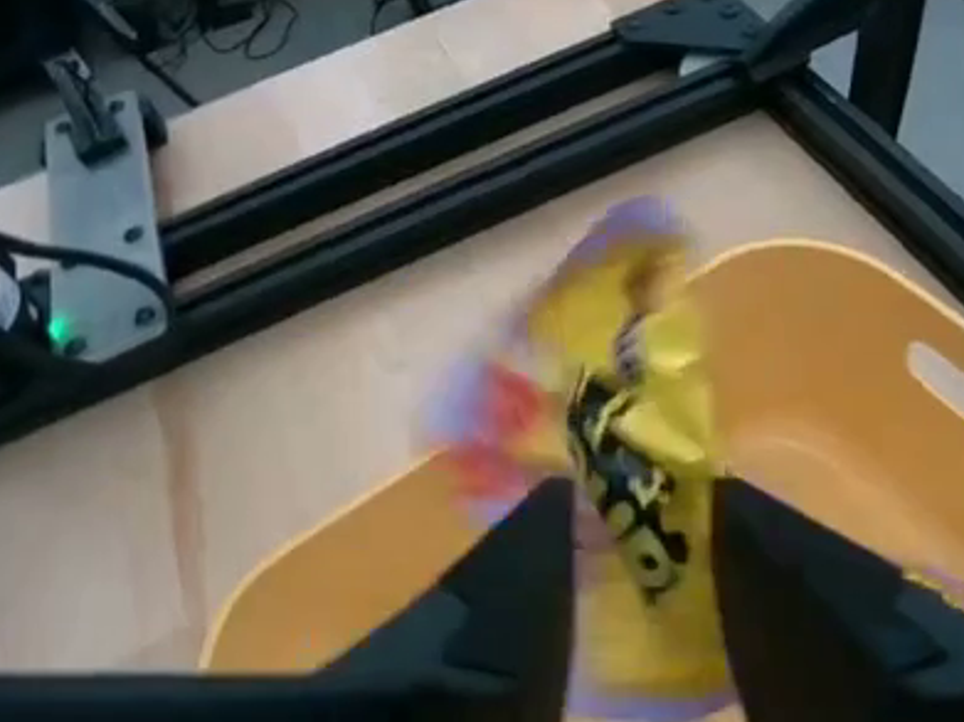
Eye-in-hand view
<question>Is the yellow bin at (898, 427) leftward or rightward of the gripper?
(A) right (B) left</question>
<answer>(A) right</answer>
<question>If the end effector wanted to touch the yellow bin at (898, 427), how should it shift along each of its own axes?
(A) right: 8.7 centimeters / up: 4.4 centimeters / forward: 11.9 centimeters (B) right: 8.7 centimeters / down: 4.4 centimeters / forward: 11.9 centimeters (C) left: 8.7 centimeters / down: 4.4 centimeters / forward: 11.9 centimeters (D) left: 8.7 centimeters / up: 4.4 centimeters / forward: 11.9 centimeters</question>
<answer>(B) right: 8.7 centimeters / down: 4.4 centimeters / forward: 11.9 centimeters</answer>
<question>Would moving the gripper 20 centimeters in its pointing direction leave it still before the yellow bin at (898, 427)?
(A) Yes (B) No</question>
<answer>(B) No</answer>
